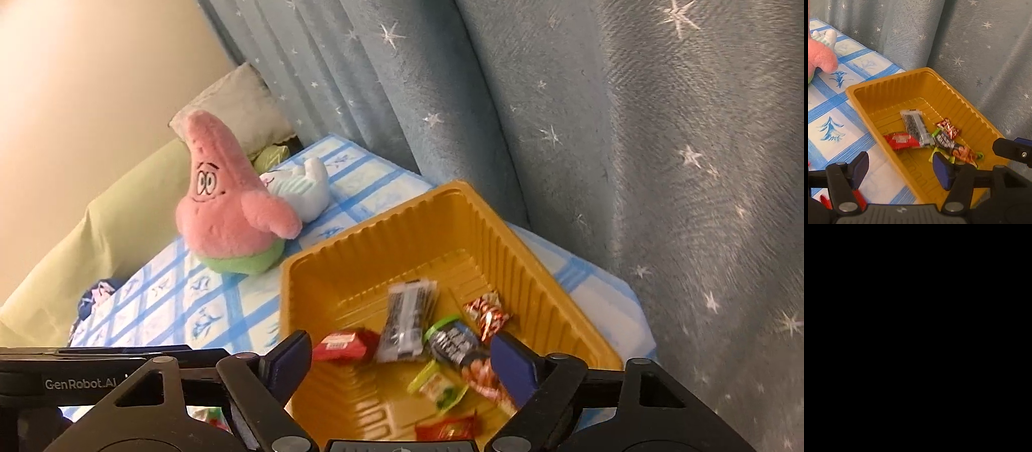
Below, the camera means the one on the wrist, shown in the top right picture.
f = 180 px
- The tray at <957, 101> farther than the spot at pixel <830, 171> by?
- roughly 12 inches
- Please tell me the depth of the spot at pixel <970, 26> as seen from the camera.
- roughly 16 inches
- What depth does the camera see the red pack at <902, 140> at?
- roughly 11 inches
- Depth check: which is nearer the camera, the spot at pixel <872, 143> or the spot at pixel <948, 45>?
- the spot at pixel <872, 143>
